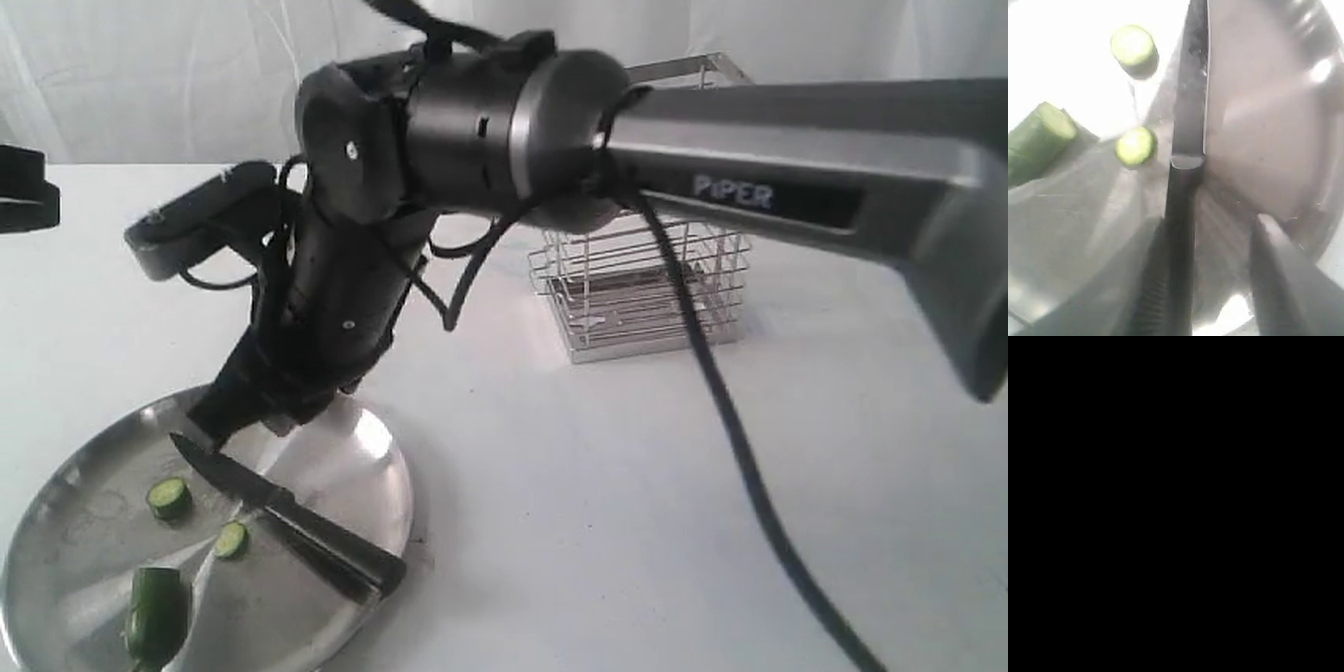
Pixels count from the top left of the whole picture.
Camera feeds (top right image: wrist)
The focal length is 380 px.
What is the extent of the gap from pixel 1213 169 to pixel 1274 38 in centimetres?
8.9

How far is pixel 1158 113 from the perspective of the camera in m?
0.23

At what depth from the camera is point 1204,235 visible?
0.743ft

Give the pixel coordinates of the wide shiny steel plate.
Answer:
[1320, 70]

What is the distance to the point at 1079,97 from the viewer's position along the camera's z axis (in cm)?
23.8

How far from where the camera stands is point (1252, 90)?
22.6cm

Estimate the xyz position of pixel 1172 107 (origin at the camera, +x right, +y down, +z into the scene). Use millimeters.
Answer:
(-2, -37, 230)

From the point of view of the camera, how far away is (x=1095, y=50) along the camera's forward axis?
0.24 metres

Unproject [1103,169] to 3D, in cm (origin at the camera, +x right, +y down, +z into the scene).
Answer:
(-4.4, 0.1, 23.5)

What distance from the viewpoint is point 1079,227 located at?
0.24 metres

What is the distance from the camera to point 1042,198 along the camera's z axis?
0.24 meters

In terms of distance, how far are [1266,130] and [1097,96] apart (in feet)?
0.35

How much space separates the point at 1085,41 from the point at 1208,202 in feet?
0.41

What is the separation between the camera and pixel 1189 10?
0.744 feet

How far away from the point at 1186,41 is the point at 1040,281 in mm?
169
